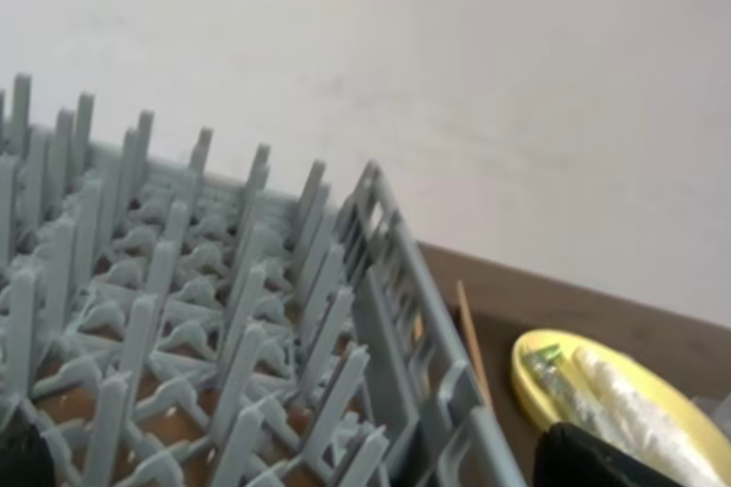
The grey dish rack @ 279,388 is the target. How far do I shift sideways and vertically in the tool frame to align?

left: 4 millimetres, down: 150 millimetres

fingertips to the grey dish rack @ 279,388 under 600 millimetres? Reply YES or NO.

YES

